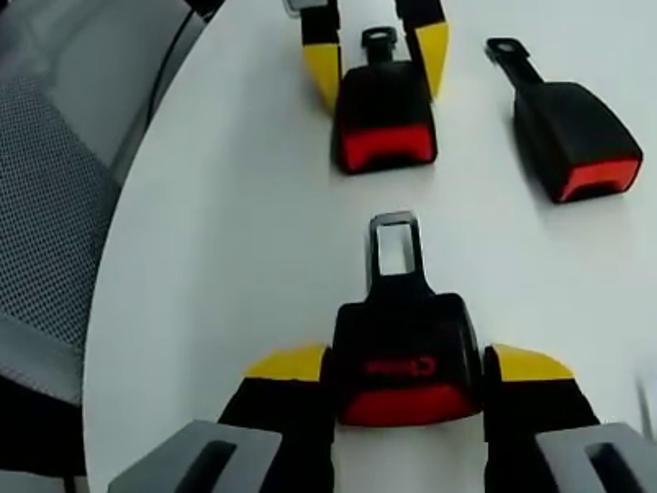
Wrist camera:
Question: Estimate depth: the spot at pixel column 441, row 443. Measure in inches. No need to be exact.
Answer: 4 inches

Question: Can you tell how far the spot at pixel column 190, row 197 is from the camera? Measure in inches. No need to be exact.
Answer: 8 inches

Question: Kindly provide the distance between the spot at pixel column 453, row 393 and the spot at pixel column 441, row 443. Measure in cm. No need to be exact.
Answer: 3 centimeters

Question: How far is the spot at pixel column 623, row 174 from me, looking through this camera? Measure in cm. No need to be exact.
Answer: 12 centimeters

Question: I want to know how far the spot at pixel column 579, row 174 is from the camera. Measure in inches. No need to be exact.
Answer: 5 inches

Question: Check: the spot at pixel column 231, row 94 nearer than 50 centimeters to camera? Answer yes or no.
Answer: Yes

